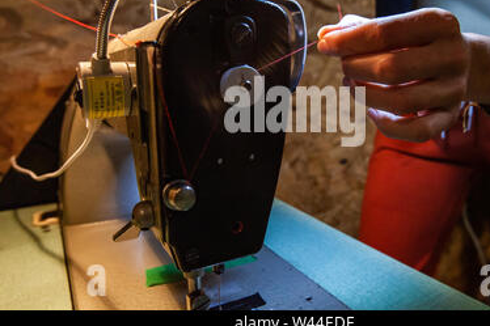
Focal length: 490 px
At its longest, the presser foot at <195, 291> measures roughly 3 cm.
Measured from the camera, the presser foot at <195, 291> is 41 cm away.
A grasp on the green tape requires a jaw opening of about 2 cm.
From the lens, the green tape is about 49 cm away.
